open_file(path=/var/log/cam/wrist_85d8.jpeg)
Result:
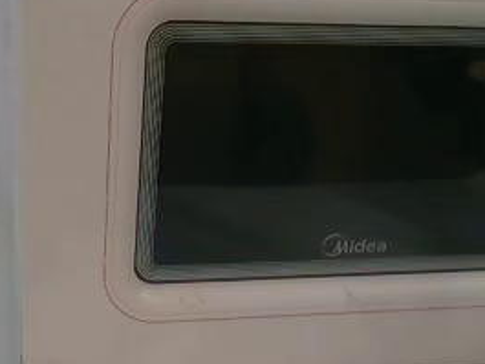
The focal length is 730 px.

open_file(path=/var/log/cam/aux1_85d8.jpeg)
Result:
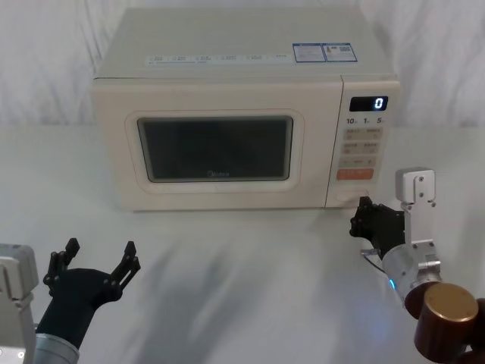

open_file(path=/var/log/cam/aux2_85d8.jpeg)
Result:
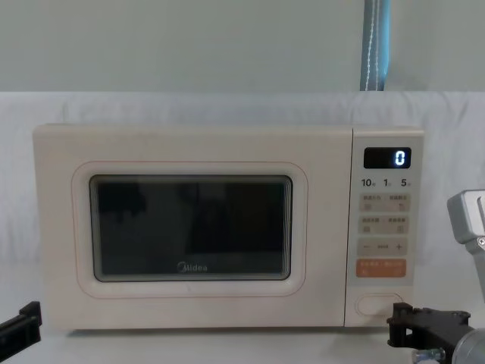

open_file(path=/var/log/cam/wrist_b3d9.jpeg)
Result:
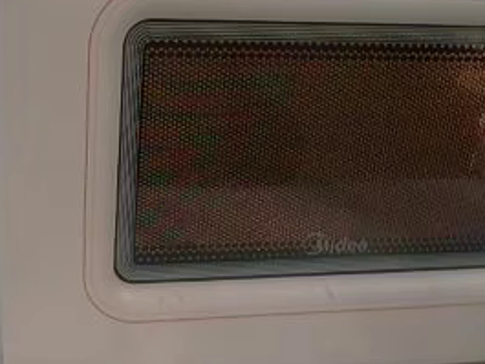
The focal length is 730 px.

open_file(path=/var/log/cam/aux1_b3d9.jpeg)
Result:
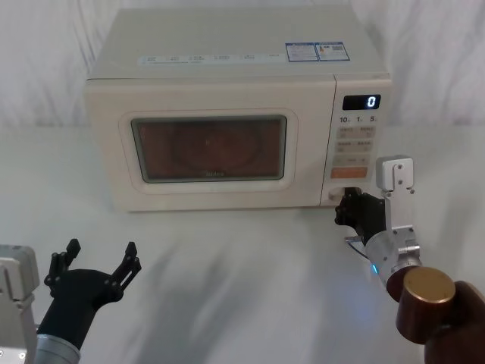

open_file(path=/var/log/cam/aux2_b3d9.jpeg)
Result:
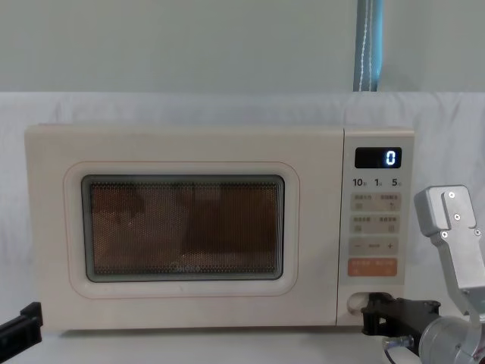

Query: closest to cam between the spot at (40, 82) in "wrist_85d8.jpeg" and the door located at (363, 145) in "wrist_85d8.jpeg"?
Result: I'd say the spot at (40, 82) in "wrist_85d8.jpeg".
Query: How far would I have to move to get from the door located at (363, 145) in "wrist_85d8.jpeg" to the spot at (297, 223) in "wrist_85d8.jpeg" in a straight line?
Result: Best guess: 4.9 cm.
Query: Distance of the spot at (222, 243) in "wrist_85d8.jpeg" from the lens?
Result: Its depth is about 35.6 cm.
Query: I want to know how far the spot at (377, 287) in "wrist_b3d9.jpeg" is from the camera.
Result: The camera is 39.0 cm from the spot at (377, 287) in "wrist_b3d9.jpeg".
